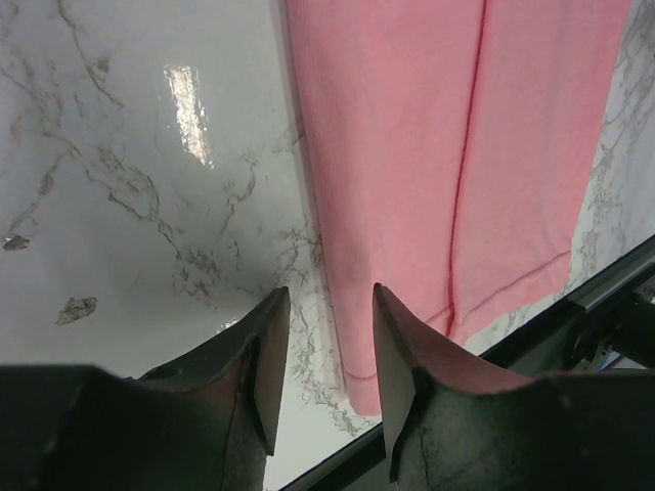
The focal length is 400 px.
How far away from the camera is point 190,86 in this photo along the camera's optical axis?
4.16 inches

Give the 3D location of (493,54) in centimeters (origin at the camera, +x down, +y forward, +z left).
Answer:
(-7.9, 16.2, -6.6)

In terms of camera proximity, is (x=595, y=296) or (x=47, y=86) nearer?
(x=47, y=86)

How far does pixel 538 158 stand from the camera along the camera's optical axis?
0.698 ft

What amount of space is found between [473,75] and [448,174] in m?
0.041

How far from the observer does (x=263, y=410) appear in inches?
3.68

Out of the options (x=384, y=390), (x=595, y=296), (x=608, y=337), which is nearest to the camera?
(x=384, y=390)

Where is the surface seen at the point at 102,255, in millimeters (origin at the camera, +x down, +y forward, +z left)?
(2, 109, 63)

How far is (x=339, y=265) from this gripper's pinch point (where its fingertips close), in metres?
0.013

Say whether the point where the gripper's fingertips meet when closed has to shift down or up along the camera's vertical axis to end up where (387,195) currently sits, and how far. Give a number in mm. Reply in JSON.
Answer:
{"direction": "up", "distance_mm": 39}

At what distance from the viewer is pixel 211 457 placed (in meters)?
0.062

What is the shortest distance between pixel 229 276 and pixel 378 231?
6.0 centimetres

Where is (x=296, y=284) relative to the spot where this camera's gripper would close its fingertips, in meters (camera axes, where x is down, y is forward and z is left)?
(-0.004, 0.005, 0.013)

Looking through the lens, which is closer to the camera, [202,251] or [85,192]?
[85,192]

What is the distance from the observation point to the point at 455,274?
0.675 ft

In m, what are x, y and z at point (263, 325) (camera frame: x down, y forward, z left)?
(0.020, 0.104, 0.018)

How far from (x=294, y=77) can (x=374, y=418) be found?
188 mm

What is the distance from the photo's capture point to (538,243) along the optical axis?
245 mm

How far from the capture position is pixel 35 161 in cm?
9.2

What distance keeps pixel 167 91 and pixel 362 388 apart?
14.7 cm

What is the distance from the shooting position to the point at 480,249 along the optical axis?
21.2 cm

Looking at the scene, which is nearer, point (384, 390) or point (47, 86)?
point (47, 86)

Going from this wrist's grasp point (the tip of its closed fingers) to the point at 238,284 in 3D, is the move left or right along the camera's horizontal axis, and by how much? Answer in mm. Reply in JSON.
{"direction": "left", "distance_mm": 31}

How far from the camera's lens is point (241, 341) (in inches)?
3.66

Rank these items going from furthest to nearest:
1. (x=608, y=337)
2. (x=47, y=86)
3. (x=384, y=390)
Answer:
1. (x=608, y=337)
2. (x=384, y=390)
3. (x=47, y=86)

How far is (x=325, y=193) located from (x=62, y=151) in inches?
3.00
